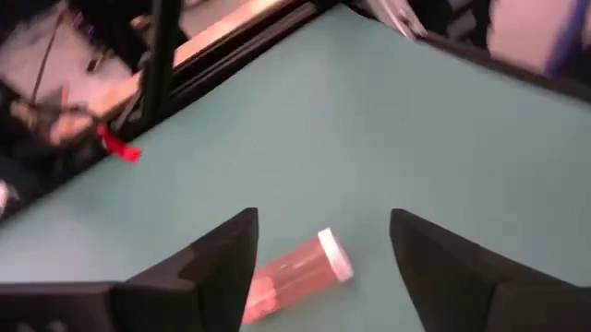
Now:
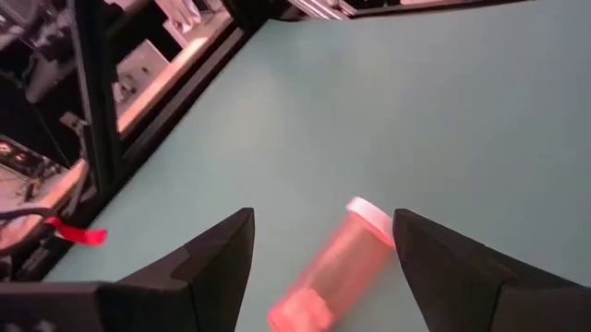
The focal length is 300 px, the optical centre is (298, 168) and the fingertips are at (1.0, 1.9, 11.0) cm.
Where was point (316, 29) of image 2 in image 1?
[383, 35]
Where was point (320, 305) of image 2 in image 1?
[271, 294]
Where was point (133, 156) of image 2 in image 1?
[181, 94]
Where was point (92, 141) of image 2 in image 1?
[149, 72]
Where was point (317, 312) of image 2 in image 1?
[266, 298]
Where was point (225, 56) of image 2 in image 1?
[292, 27]
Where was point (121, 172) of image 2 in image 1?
[166, 106]
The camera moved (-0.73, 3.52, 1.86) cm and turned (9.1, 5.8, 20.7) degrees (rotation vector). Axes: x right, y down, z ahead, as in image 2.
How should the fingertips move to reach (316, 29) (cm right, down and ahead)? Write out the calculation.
Same point in image 1: (383, 35)
Lens distortion: small
Without the rotation = (383, 35) rotated by (-9.1, -5.8, -20.7) degrees = (308, 75)
Disparity in y = 75 − 29 = 46 px
Pixels from centre = 75 − 168 = -93 px
Depth = (focal length × move down − pixels from centre × move ahead) / disparity = (300 × 3.52 − (-93) × 1.86) / 46 = (1056 − (-172.98)) / 46 = 1228.98 / 46 = 26.7 cm
Right of the camera = (x − centre x) × depth / focal length = (316 − 298) × 26.7 / 300 = 1.6 cm
Down from the camera = (y − centre y) × depth / focal length = (29 − 168) × 26.7 / 300 = -12.4 cm
From the fingertips = (right, down, depth) − fingertips = (1.6, -12.4, 26.7) − (1.0, 1.9, 11.0) = (0.6, -14.3, 15.7) cm
Would the fingertips close on that exact spot? no
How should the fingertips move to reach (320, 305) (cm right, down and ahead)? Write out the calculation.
Same point in image 1: (271, 294)
Lens distortion: small
Without the rotation = (271, 294) rotated by (-9.1, -5.8, -20.7) degrees = (297, 362)
Disparity in y = 362 − 305 = 57 px
Pixels from centre = 362 − 168 = 194 px
Depth = (focal length × move down − pixels from centre × move ahead) / disparity = (300 × 3.52 − 194 × 1.86) / 57 = (1056 − 360.84) / 57 = 695.16 / 57 = 12.2 cm
Right of the camera = (x − centre x) × depth / focal length = (320 − 298) × 12.2 / 300 = 0.9 cm
Down from the camera = (y − centre y) × depth / focal length = (305 − 168) × 12.2 / 300 = 5.6 cm
From the fingertips = (right, down, depth) − fingertips = (0.9, 5.6, 12.2) − (1.0, 1.9, 11.0) = (-0.1, 3.7, 1.2) cm
Would the fingertips close on that exact spot? no
